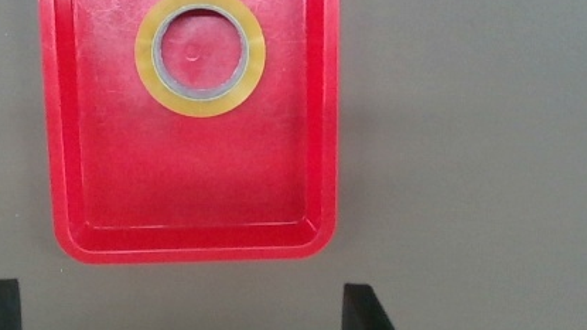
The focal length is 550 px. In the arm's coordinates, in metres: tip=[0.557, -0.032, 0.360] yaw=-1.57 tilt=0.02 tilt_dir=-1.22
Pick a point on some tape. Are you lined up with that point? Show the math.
Tape: at (198, 102)
Where the gripper would land: (201, 118)
Gap right in the picture ≈ -0.002 m
Gap up in the picture ≈ 0.021 m
Picture right, in the arm's axes = (cos(yaw), sin(yaw)) = (cos(-1.57), sin(-1.57)) = (0.001, -1.000)
Picture up, in the arm's axes = (-sin(yaw), cos(yaw)) = (1.000, 0.001)
Move = gap right · picture right + gap up · picture up = -0.002 · (0.001, -1.000) + 0.021 · (1.000, 0.001) = (0.021, 0.002) m
Goal = tip + move = (0.557, -0.032) + (0.021, 0.002) = (0.578, -0.030) m
Length of the move = √(0.021² + 0.002²) = 0.021 m
Lined up (within 0.02 m)? 0.021 ≥ 0.02, so no
